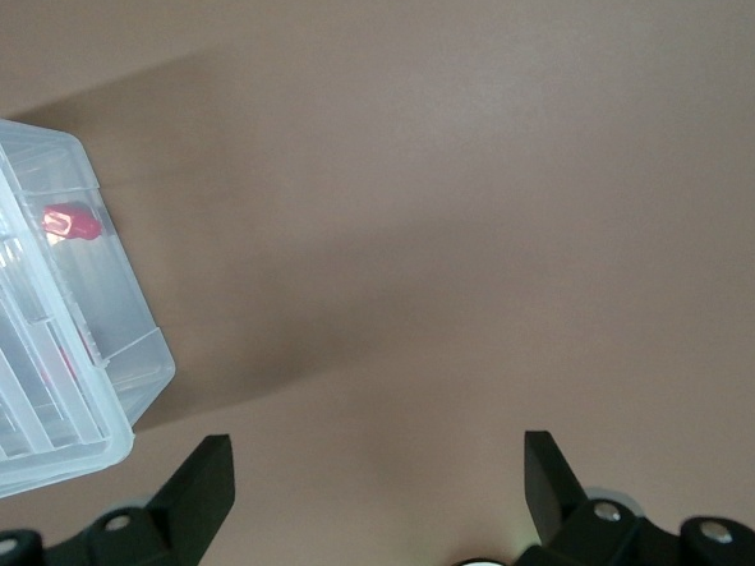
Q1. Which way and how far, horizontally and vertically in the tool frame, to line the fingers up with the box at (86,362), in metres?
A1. Left 0.283 m, then down 0.064 m.

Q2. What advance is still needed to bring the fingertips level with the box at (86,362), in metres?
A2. About 0.279 m.

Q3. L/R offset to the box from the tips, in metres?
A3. Left 0.283 m.

